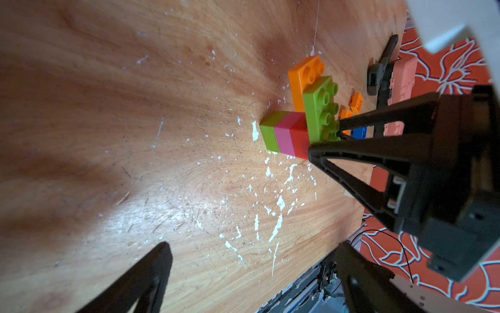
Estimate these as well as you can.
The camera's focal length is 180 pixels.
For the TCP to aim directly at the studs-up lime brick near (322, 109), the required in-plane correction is 0.057 m right and 0.052 m up.
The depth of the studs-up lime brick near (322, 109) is 0.144 m.
